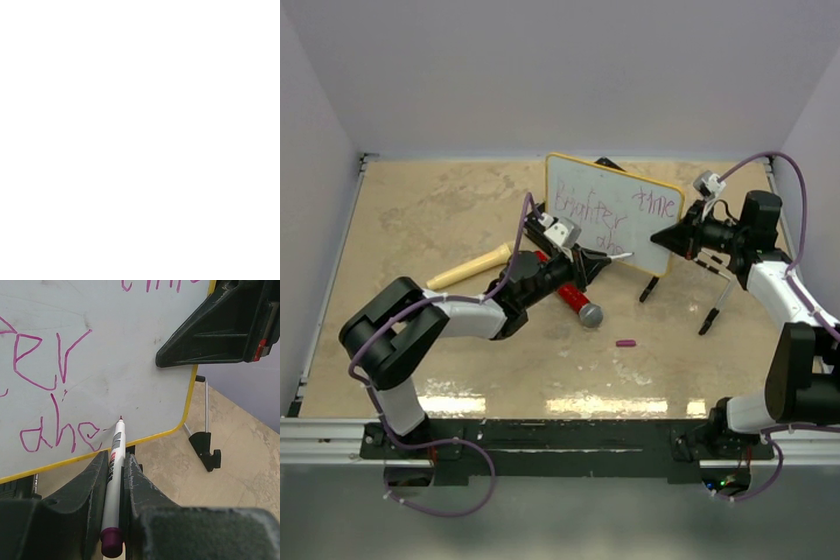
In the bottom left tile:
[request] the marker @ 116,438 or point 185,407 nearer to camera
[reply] marker @ 116,438
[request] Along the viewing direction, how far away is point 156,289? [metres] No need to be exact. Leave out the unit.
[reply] 0.16
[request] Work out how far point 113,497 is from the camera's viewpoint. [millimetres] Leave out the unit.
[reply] 103
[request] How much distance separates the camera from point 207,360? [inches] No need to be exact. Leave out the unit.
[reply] 8
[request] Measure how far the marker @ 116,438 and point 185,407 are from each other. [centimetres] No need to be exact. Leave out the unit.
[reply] 11
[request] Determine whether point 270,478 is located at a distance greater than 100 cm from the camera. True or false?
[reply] False.
